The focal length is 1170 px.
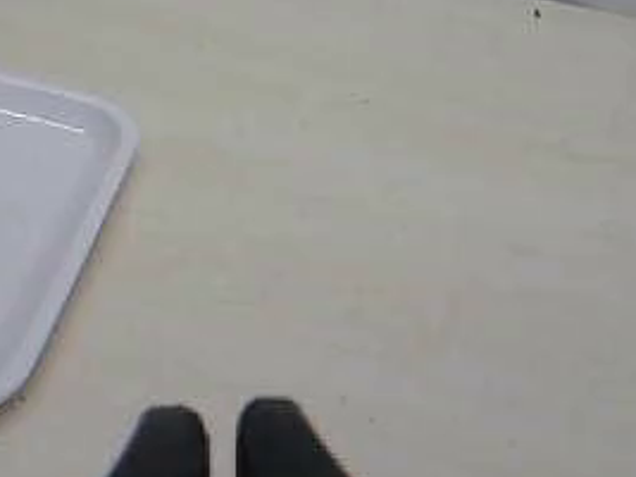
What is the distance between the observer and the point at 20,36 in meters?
0.540

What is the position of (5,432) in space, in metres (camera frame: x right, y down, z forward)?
(-0.095, 0.059, 0.350)

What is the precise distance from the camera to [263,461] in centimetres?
10.1

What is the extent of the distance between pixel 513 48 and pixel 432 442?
1.011ft

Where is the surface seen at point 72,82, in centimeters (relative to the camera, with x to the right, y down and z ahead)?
(-11.0, -7.0, 51.8)

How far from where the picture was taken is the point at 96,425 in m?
0.361

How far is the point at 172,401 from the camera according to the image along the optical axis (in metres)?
0.377

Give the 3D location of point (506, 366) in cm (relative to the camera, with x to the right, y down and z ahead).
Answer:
(6.6, 4.5, 43.0)

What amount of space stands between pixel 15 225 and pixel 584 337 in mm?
216

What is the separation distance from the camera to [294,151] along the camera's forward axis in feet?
1.685

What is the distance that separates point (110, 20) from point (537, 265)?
0.240 metres

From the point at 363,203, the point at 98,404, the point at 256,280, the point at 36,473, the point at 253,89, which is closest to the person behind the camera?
the point at 36,473

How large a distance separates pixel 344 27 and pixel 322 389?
27.5cm

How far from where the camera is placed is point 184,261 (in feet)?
1.427

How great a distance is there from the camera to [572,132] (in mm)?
582

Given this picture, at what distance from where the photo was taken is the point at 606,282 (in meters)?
0.486

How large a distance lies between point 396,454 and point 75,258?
0.426ft

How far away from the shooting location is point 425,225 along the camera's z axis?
0.489 meters

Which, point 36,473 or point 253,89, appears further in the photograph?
point 253,89

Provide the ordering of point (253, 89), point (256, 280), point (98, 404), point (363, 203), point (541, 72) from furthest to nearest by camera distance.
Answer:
1. point (541, 72)
2. point (253, 89)
3. point (363, 203)
4. point (256, 280)
5. point (98, 404)

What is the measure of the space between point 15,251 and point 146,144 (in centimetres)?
9.6

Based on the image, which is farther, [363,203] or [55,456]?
[363,203]

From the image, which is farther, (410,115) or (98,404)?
(410,115)
